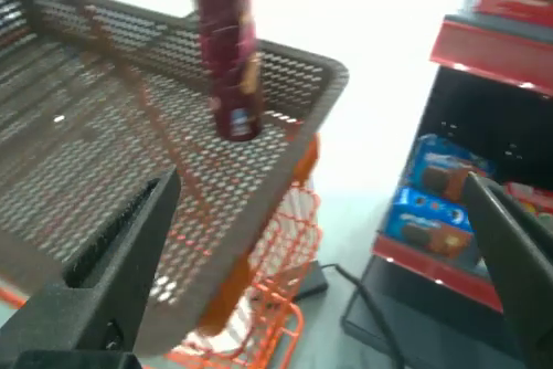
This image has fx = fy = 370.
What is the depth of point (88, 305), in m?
0.07
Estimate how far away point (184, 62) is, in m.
0.48
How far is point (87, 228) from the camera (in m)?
0.36
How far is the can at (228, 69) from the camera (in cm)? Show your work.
Real size: about 4.8 cm
Opposite edges: (210, 71), (258, 66)
Size in the image = sqrt((258 - 210)^2 + (71 - 66)^2) = 48 px
Depth = focal length * real size / size in the image = 370 * 4.8 / 48 = 37.0 cm
